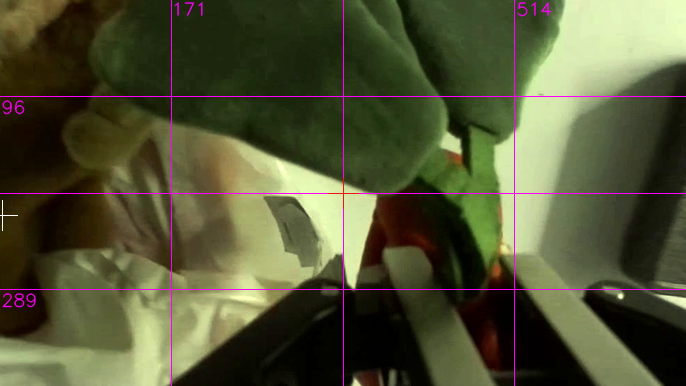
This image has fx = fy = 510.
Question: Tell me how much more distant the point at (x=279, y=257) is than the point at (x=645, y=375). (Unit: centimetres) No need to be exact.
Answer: about 19 cm

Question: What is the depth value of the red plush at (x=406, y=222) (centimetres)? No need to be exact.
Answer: about 12 cm

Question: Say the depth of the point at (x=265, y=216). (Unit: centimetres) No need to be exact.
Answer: about 27 cm

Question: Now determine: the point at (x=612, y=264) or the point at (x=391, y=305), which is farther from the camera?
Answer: the point at (x=612, y=264)

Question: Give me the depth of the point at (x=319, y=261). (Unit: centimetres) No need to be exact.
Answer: about 27 cm

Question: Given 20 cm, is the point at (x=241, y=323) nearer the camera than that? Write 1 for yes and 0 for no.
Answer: 0

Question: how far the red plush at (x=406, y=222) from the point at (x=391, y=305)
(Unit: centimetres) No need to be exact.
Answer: about 2 cm

